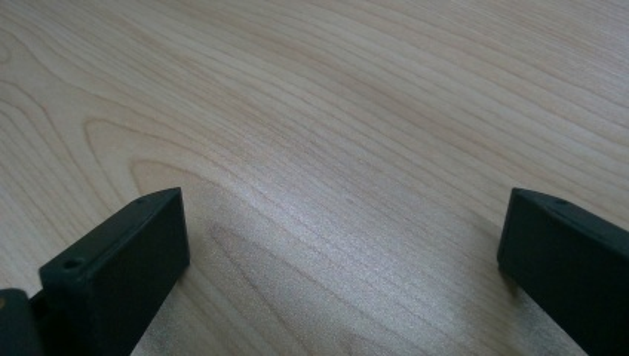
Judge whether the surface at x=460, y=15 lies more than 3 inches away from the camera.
Yes
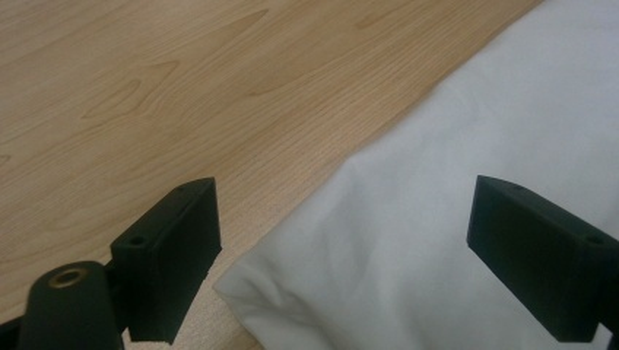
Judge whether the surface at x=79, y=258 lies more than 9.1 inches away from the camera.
No
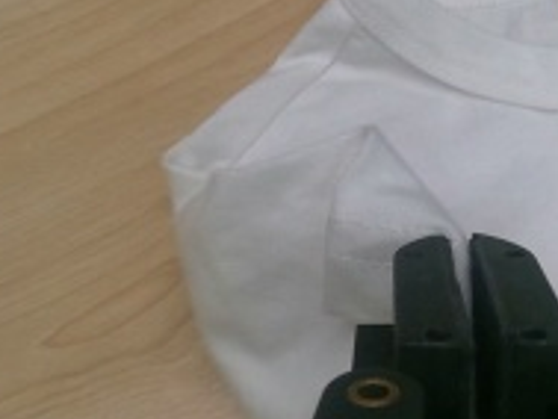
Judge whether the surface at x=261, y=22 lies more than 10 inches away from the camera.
No
